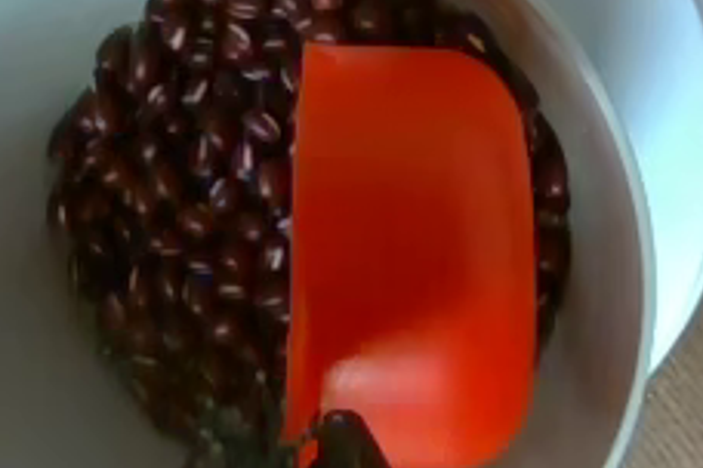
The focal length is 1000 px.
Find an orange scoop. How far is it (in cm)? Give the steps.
Position in the image: (411, 355)
Edge pixels: (294, 258), (531, 266)
Size in the image = √((531 - 294)² + (266 - 258)²) = 237 px
Real size ≈ 2.9 cm
Distance = focal length × real size / size in the image = 1000 × 2.9 / 237 = 12.2 cm
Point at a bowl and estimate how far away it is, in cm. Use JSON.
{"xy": [53, 454], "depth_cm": 17.6}
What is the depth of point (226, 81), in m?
0.18
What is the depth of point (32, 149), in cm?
18.9
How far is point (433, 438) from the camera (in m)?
0.12
